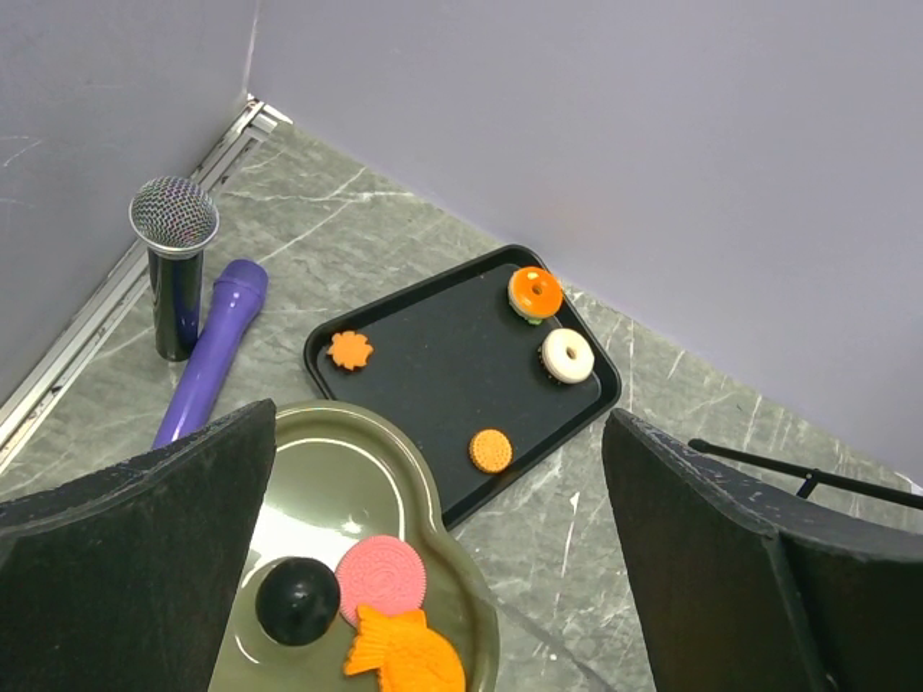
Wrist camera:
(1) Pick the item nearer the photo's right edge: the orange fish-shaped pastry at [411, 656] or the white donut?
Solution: The white donut
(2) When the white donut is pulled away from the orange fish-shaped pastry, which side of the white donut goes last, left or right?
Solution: Left
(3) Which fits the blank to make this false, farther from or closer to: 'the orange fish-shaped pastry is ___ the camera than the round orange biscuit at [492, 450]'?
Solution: Farther from
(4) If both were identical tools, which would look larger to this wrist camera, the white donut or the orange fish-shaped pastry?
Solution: The orange fish-shaped pastry
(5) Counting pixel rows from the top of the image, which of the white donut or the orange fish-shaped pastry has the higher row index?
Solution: The orange fish-shaped pastry
